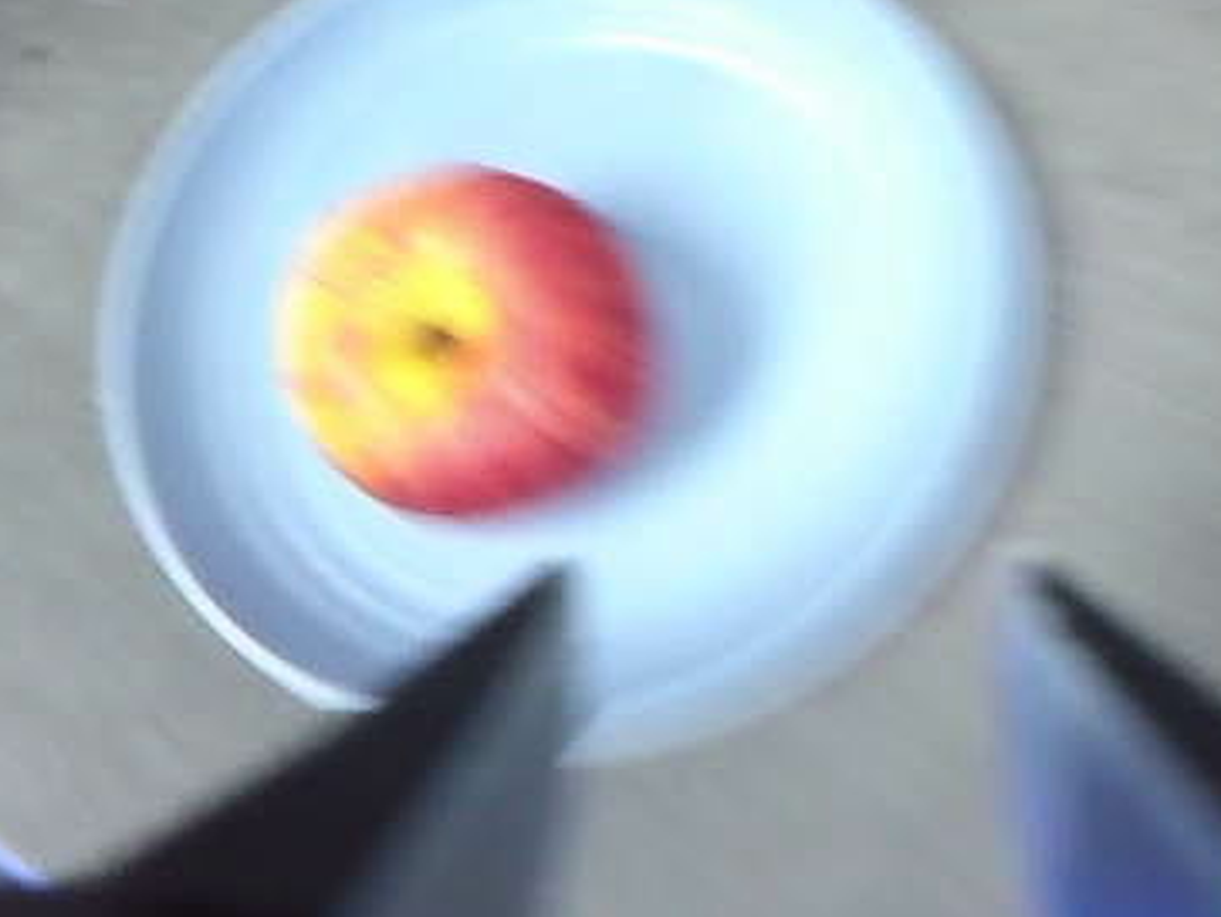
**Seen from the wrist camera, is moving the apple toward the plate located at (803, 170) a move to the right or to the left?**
Right

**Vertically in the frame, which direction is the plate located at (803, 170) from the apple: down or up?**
Up

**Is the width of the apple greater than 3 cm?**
Yes

